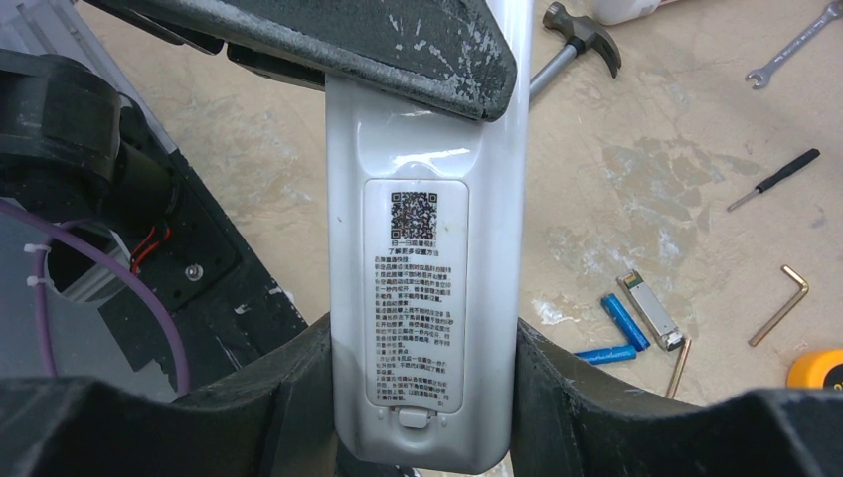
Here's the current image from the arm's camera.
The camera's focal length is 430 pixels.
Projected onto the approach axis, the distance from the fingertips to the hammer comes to 28.5 centimetres.
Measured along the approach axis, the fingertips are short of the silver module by 7.6 centimetres.
